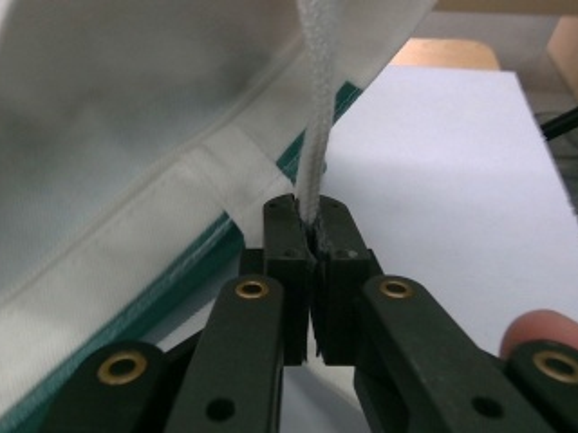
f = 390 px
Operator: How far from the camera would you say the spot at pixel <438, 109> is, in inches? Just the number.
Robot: 10
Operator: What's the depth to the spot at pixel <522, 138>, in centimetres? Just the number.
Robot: 23
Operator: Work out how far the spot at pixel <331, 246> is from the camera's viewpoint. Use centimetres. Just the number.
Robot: 8
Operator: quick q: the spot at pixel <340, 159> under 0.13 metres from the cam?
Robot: no
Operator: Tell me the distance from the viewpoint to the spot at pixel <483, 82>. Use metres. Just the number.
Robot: 0.28
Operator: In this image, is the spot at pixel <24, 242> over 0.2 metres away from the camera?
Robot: no
